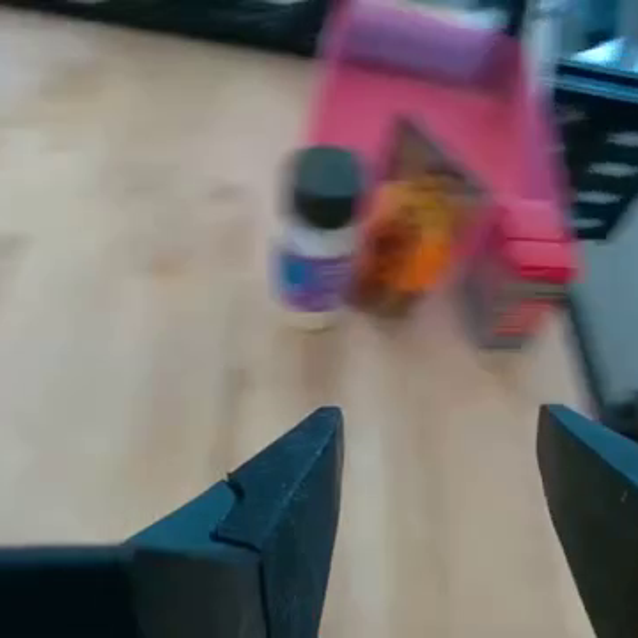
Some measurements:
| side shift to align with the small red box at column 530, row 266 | 7.4 cm right |
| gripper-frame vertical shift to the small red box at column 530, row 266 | 2.7 cm down |
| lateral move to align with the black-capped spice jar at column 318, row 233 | 4.6 cm left |
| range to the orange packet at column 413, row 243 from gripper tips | 24.1 cm |
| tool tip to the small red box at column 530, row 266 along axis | 22.8 cm |
